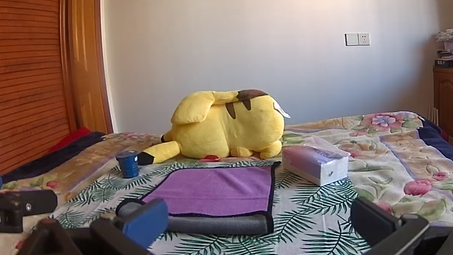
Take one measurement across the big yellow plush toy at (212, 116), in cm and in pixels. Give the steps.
Real span ≈ 21.5 cm
Edges: (211, 91), (214, 155)
Span in the image = sqrt((214 - 211)^2 + (155 - 91)^2) = 64 px
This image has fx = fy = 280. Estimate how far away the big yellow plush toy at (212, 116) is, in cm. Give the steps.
Distance = focal length * real span / span in the image = 280 * 21.5 / 64 = 94.1 cm
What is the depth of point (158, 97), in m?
1.996
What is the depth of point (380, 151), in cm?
82.0
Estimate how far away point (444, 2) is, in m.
1.550
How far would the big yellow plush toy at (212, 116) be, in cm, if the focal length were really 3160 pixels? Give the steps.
Distance = focal length * real span / span in the image = 3160 * 21.5 / 64 = 1061.6 cm
